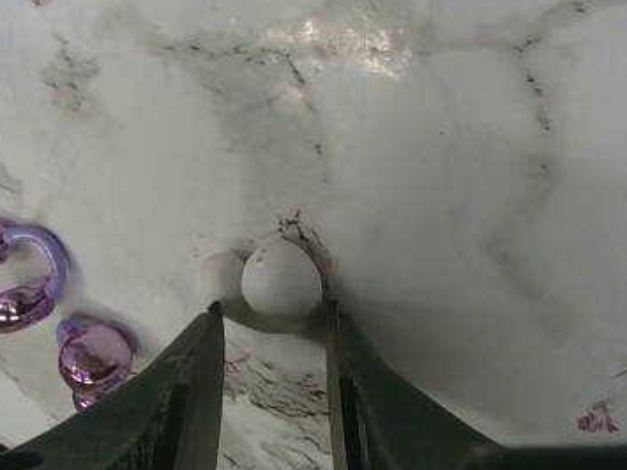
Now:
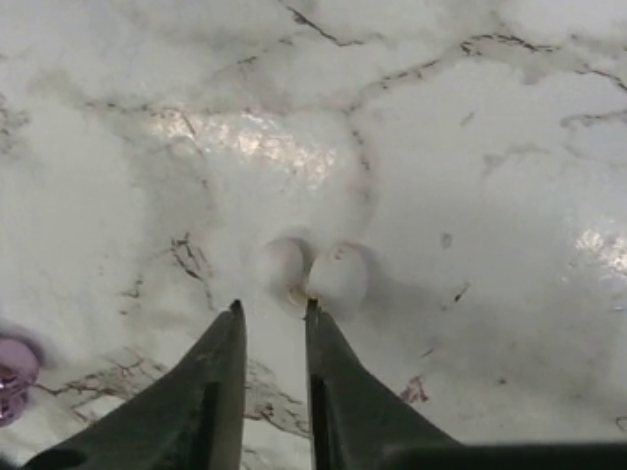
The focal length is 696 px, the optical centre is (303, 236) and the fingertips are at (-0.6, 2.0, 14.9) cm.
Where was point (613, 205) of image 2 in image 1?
out of view
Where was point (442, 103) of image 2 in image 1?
out of view
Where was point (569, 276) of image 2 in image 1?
out of view
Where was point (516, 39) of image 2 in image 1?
out of view
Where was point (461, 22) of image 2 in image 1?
out of view
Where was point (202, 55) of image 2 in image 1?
out of view
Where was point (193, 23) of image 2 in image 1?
out of view
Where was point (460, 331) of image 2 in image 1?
out of view
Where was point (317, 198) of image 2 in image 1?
[471, 169]
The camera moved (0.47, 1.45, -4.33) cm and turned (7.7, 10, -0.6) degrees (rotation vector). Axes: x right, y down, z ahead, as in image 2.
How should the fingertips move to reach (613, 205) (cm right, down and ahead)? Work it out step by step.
Same point in image 1: out of view, so can't triangulate
Depth by eye ~ 15.3 cm
Right of the camera = (x - centre x) * depth / focal length = (613 - 303) * 15.3 / 696 = 6.8 cm
Down from the camera = (y - centre y) * depth / focal length = (205 - 236) * 15.3 / 696 = -0.7 cm
Offset = (right, down, depth) - fingertips = (6.8, -0.7, 15.3) - (-0.6, 2.0, 14.9) = (7.4, -2.7, 0.4) cm
Would the fingertips close on that exact spot? no
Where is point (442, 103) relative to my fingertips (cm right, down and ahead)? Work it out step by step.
Same point in image 1: out of view, so can't triangulate
Depth by eye ~ 15.5 cm
Right of the camera = (x - centre x) * depth / focal length = (442 - 303) * 15.5 / 696 = 3.1 cm
Down from the camera = (y - centre y) * depth / focal length = (103 - 236) * 15.5 / 696 = -3.0 cm
Offset = (right, down, depth) - fingertips = (3.1, -3.0, 15.5) - (-0.6, 2.0, 14.9) = (3.7, -5.0, 0.6) cm
Would the fingertips close on that exact spot? no
